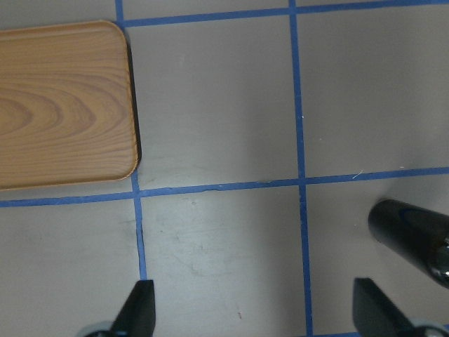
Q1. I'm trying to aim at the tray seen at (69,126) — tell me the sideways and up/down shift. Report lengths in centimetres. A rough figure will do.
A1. Left by 24cm, then up by 9cm.

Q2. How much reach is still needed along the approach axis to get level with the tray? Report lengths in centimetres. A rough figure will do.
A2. ~31cm.

